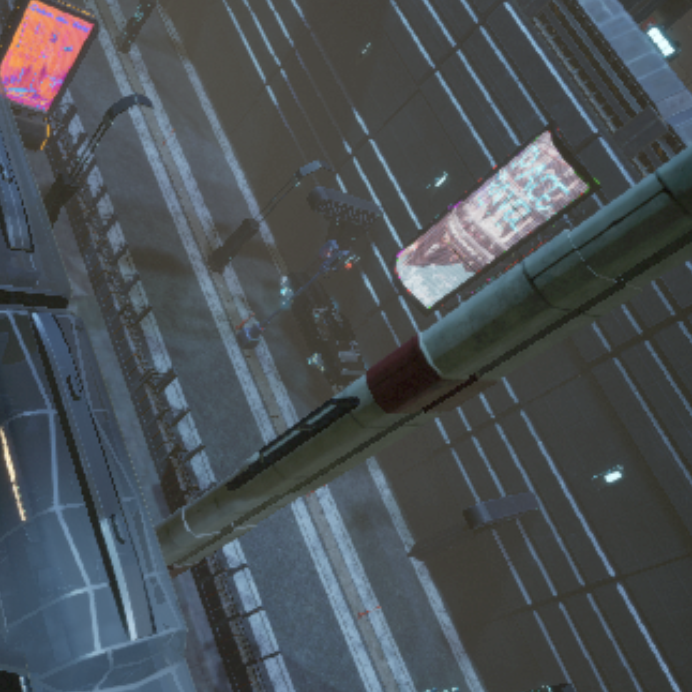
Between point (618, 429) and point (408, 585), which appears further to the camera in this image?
point (408, 585)

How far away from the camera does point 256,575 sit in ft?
63.4

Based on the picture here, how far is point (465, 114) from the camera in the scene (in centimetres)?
2621

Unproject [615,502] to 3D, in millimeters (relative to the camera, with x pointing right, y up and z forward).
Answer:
(7944, -4906, 22267)

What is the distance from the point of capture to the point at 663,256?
10.3m

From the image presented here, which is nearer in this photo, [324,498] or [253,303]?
[324,498]

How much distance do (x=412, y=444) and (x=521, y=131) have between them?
11.1 m

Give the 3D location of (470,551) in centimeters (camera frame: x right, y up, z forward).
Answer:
(424, -740, 2482)

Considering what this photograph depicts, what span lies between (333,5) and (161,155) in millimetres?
9204

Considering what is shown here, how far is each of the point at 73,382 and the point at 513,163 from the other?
1773cm

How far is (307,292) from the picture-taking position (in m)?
27.4

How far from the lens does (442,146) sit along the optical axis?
2670 centimetres

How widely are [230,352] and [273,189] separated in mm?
10112

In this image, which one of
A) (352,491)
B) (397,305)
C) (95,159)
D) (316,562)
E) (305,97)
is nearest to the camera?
(316,562)

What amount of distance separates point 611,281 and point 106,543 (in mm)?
8385

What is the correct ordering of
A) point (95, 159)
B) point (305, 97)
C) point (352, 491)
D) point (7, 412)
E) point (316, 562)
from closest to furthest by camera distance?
point (7, 412), point (316, 562), point (95, 159), point (352, 491), point (305, 97)

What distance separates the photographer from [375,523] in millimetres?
24907

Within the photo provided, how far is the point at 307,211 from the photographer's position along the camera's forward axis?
30.3 metres

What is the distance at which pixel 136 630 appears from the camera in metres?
10.1

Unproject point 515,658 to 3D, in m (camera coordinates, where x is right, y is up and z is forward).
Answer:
(5.60, -10.71, 23.58)

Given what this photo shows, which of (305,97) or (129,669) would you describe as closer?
(129,669)

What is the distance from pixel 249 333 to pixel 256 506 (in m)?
11.9

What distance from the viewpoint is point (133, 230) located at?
79.9 ft
